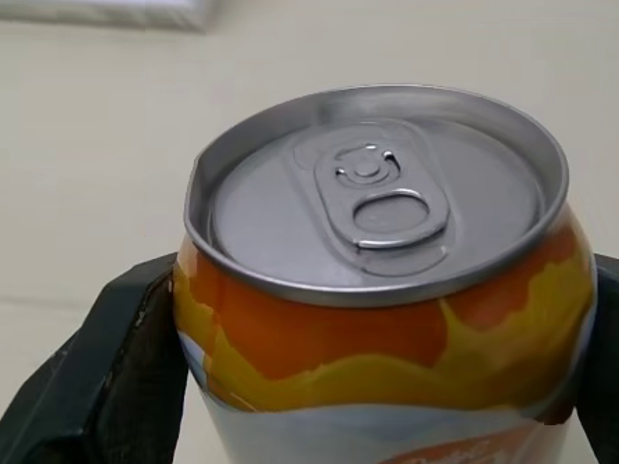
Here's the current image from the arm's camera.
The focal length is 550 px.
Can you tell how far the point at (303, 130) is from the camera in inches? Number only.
3.7
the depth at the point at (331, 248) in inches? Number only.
2.7
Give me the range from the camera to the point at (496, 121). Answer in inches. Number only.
3.4
